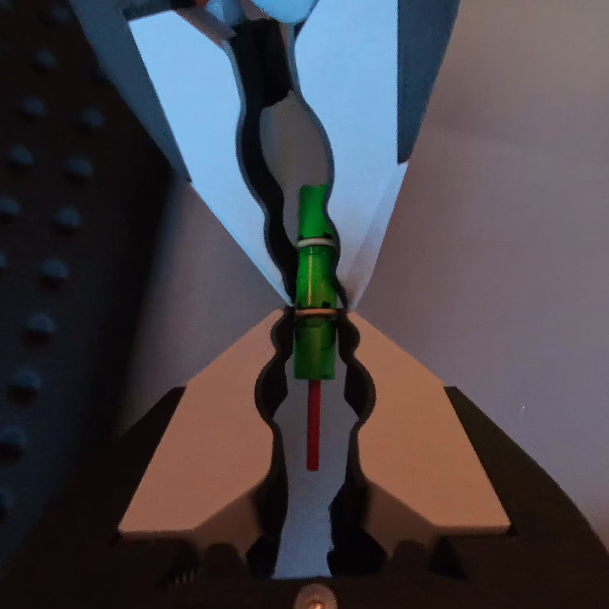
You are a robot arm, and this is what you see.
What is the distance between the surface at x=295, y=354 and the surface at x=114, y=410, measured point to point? about 8.5 centimetres
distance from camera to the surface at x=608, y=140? about 21.8 centimetres
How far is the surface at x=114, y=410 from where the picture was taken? about 16.0 centimetres
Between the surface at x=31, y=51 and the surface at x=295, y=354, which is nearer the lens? the surface at x=295, y=354
